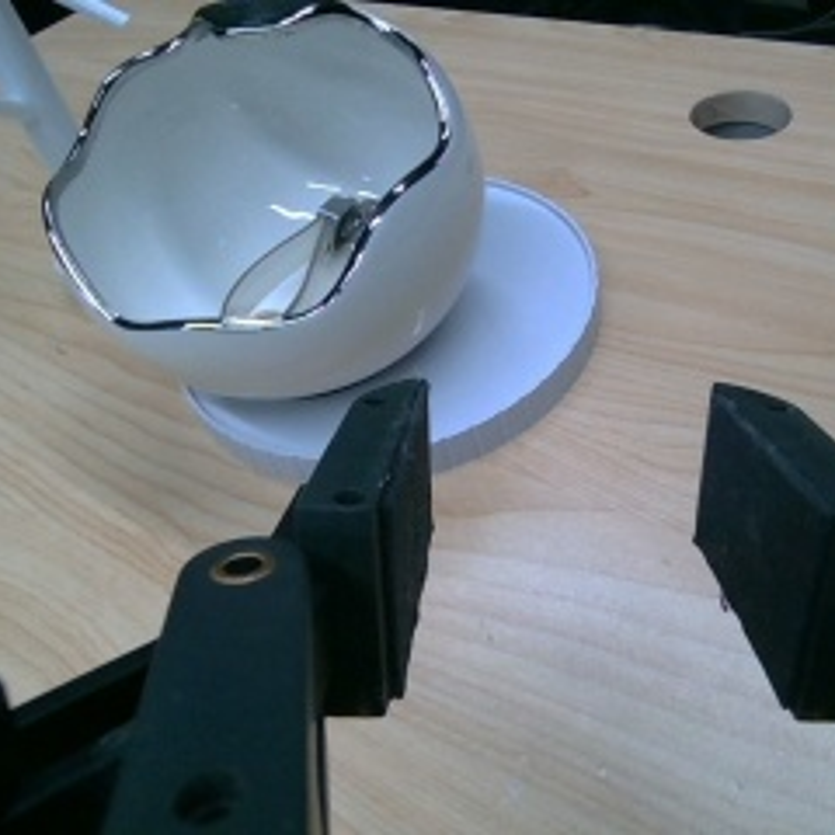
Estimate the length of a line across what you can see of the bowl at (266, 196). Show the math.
Real size ≈ 13.9 cm
Edges: (94, 104), (459, 293)
Size in pixels = √((459 - 94)² + (293 - 104)²) = 411 px
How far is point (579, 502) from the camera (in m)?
0.241
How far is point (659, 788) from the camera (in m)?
0.185
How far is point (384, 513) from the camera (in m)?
0.079
